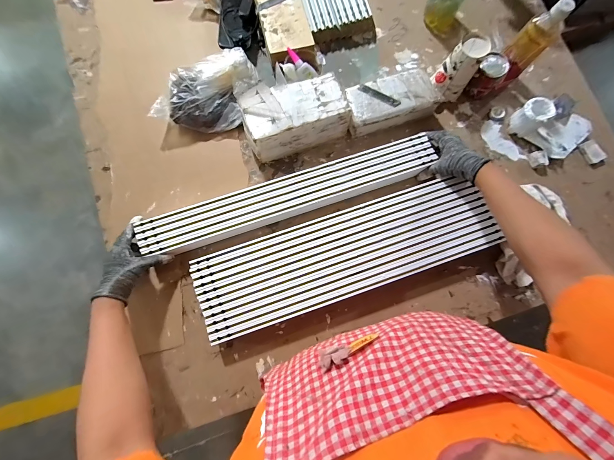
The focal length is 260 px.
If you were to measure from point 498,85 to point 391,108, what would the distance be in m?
0.308

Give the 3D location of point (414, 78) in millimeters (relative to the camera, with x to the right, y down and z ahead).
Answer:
(251, -353, 604)

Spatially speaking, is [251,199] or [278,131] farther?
[251,199]

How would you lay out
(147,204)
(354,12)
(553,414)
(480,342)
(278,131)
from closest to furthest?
(553,414) → (480,342) → (278,131) → (147,204) → (354,12)

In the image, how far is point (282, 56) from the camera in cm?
61.5

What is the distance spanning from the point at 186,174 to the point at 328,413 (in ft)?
1.912

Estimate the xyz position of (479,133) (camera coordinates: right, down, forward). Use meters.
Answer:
(0.421, -0.235, 0.633)

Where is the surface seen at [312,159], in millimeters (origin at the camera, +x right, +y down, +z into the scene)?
(14, -171, 627)

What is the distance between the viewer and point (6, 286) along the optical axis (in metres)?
1.336

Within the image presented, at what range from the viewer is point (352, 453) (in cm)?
18.6

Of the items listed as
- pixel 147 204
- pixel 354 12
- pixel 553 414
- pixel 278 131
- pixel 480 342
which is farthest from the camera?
pixel 354 12

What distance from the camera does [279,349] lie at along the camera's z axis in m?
0.546

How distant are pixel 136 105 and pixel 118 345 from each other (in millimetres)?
558

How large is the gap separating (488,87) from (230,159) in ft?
2.123

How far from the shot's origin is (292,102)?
21.68 inches

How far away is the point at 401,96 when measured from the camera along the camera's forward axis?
0.595 meters

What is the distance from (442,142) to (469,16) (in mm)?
475

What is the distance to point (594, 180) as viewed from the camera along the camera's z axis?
632mm

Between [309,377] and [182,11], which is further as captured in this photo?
[182,11]

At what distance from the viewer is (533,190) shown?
1.928 ft

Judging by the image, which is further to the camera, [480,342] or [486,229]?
[486,229]

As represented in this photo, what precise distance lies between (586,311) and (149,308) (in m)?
0.688

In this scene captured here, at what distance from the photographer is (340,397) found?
217mm
